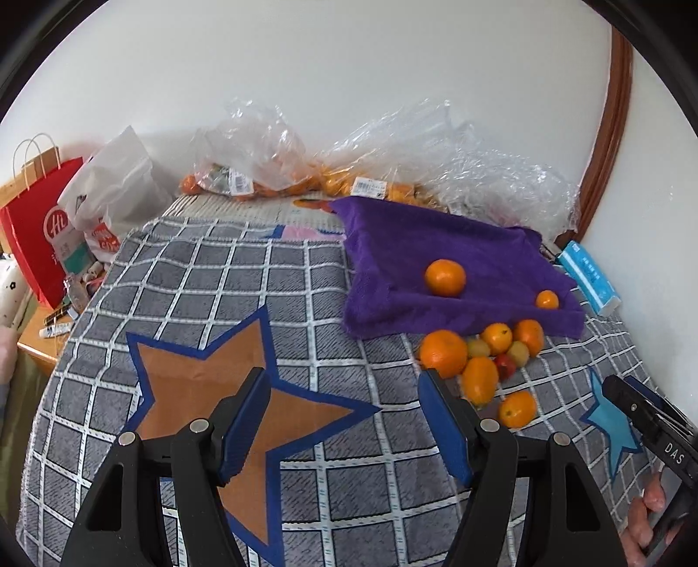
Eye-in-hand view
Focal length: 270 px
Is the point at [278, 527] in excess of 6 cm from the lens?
Yes
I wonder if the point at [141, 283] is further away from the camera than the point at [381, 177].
No
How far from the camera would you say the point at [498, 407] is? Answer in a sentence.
It's about 19.0 cm away.
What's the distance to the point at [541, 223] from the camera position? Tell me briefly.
Roughly 48.5 cm.
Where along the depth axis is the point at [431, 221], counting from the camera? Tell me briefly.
Depth: 38.1 cm.
